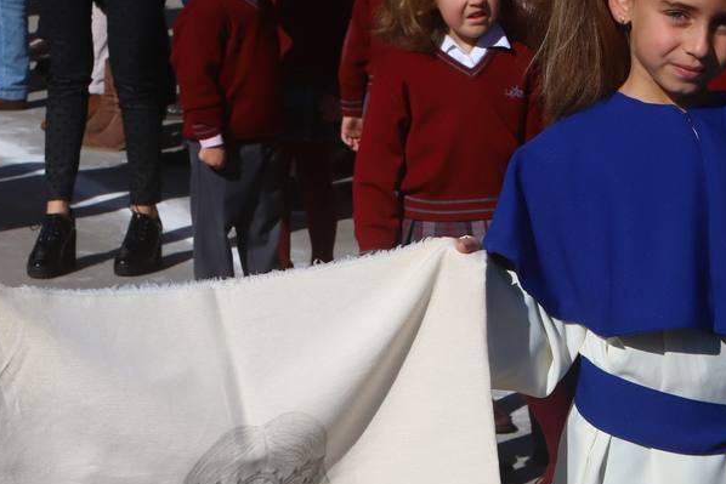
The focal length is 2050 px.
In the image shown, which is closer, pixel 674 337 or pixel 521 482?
pixel 674 337

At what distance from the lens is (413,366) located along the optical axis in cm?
326

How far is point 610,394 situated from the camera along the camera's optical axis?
3.47 metres

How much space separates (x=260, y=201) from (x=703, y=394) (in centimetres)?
389

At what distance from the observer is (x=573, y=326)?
137 inches

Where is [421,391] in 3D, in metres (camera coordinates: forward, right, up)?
(3.26, 0.09, -0.24)

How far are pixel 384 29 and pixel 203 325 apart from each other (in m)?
2.61

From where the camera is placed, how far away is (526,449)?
639 centimetres

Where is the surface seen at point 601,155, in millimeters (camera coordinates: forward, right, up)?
(3426, 391, 141)

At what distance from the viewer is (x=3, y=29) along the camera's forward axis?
1138cm

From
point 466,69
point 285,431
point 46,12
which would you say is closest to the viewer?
point 285,431

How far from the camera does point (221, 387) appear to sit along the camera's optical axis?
10.2 ft

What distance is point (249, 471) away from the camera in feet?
10.3

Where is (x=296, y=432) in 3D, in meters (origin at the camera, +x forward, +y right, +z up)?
(3.17, -0.10, -0.30)

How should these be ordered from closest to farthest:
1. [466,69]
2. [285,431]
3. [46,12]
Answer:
[285,431] → [466,69] → [46,12]

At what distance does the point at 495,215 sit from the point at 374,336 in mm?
340

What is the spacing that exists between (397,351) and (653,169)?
0.54 m

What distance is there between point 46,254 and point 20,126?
327cm

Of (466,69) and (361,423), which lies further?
(466,69)

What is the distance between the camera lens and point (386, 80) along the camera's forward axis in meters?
5.61

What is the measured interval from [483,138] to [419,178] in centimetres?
21

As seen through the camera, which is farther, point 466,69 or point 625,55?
point 466,69

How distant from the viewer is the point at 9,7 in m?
11.2
